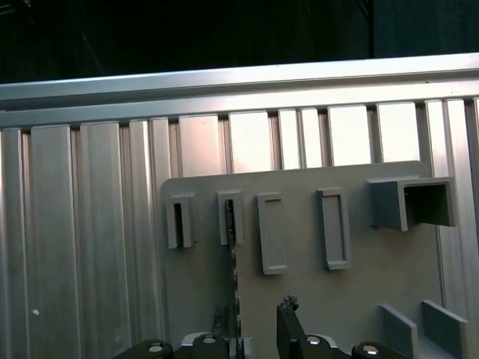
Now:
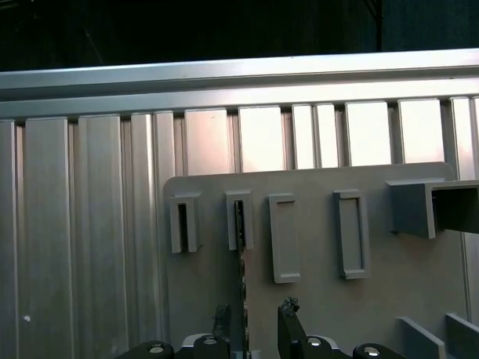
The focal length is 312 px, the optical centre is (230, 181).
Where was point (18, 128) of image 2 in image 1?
[24, 136]
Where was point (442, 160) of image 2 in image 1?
[418, 158]
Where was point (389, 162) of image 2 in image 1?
[368, 161]
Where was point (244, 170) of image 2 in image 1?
[234, 171]
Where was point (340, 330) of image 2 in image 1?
[325, 317]
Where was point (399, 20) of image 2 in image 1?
[391, 19]
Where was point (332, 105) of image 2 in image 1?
[315, 109]
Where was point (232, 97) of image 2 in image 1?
[223, 104]
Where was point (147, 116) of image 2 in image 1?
[144, 122]
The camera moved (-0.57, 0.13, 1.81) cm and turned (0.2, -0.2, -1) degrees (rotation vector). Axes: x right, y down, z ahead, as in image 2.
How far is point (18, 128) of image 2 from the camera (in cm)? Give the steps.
Match in image 1: (24, 136)
Lens distortion: small
Without the rotation = (24, 136) rotated by (-0.2, 0.2, 1) degrees = (26, 134)
Disparity in x = 26 - 18 = 8 px, too small to triangulate
Estimated depth ≈ 23.1 cm
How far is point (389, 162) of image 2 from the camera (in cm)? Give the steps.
Match in image 1: (368, 161)
Lens distortion: small
Without the rotation = (368, 161) rotated by (-0.2, 0.2, 1) degrees = (370, 164)
Disparity in x = 370 - 389 = -19 px
Pixels from centre = 370 - 230 = 140 px
Depth = (focal length × move right - pixels from centre × move ahead) / disparity = (312 × (-0.57) - 140 × 1.81) / (-19) = (-177.84 - 253.4) / (-19) = -431.24 / (-19) = 22.7 cm
